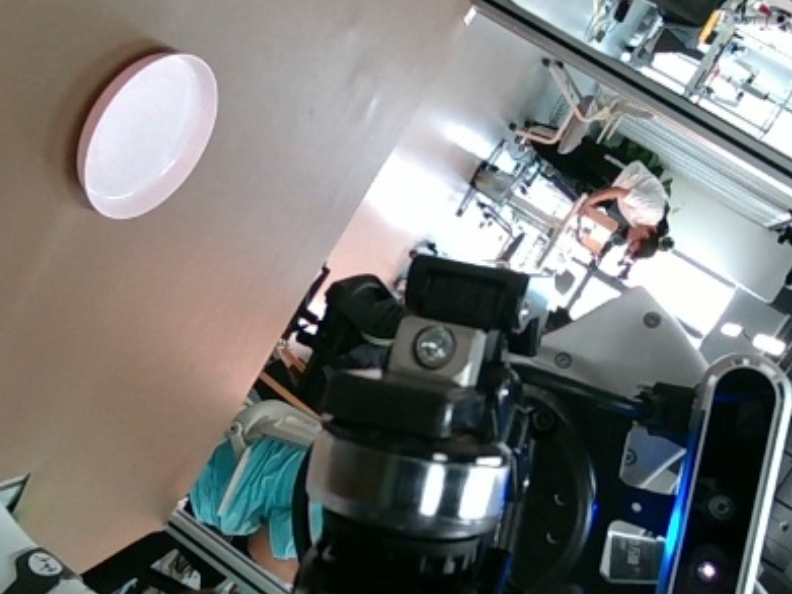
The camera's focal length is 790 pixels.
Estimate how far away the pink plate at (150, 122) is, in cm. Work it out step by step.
Real span ≈ 18.1 cm
Edges: (96, 207), (196, 57)
Apparent span = √((196 − 96)² + (207 − 57)²) = 180 px
Depth = focal length × real span / apparent span = 790 × 18.1 / 180 = 79.4 cm
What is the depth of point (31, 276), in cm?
77.3
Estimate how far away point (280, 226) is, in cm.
124.1
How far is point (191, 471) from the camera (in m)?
1.527
